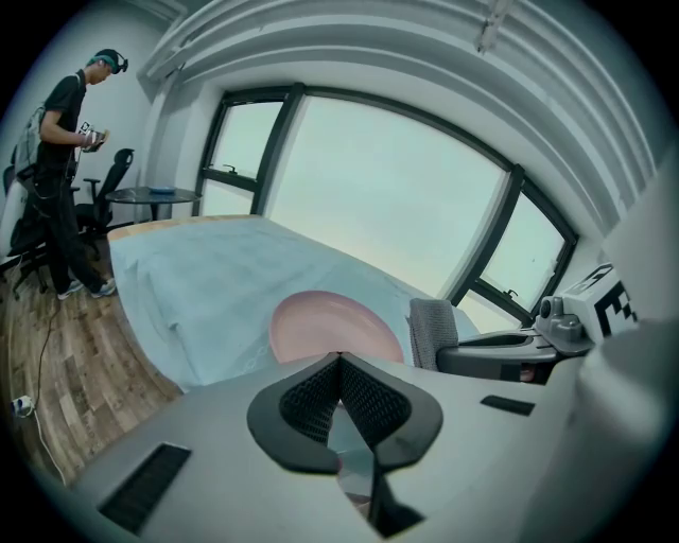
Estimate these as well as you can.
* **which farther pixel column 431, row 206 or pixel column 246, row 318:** Pixel column 431, row 206.
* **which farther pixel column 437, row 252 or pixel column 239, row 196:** Pixel column 239, row 196.
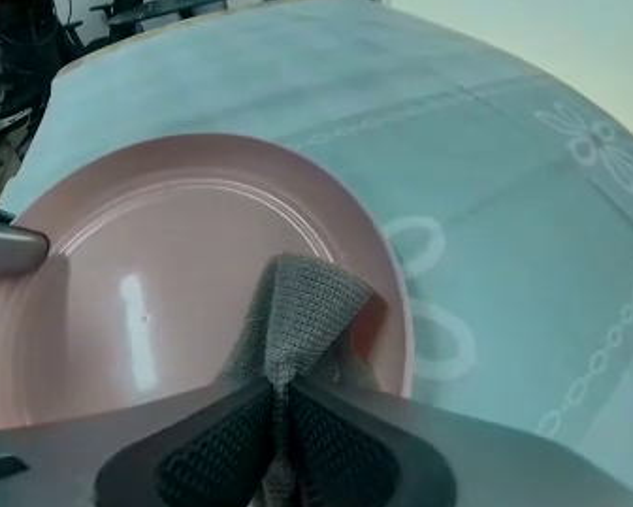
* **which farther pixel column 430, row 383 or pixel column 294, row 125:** Pixel column 294, row 125.
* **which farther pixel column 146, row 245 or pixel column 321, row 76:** Pixel column 321, row 76.
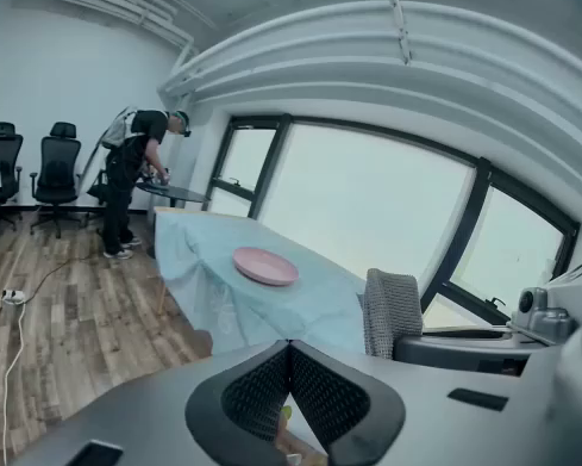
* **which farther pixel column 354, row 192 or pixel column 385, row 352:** Pixel column 354, row 192.
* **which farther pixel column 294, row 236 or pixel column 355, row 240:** Pixel column 294, row 236.
